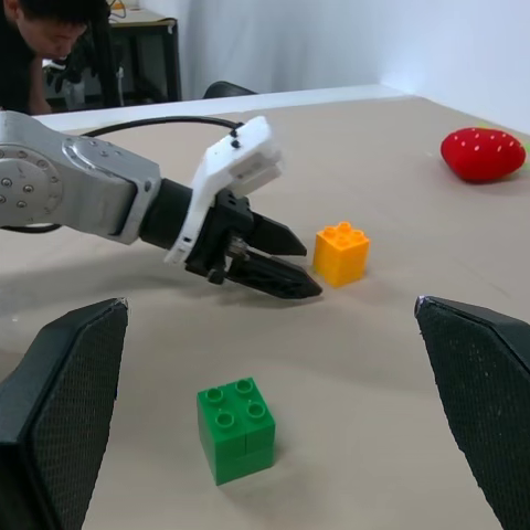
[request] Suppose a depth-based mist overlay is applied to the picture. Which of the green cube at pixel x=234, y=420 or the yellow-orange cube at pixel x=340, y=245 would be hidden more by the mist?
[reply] The yellow-orange cube
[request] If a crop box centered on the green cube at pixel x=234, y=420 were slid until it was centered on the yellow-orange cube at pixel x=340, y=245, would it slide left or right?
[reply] Right
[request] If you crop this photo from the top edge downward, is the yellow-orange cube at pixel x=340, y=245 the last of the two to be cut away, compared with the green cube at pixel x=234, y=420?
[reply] No
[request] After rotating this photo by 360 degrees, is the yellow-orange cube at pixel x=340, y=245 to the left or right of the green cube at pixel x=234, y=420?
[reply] Right
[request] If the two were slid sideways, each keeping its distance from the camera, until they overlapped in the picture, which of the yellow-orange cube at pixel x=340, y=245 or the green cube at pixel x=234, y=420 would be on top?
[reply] The green cube
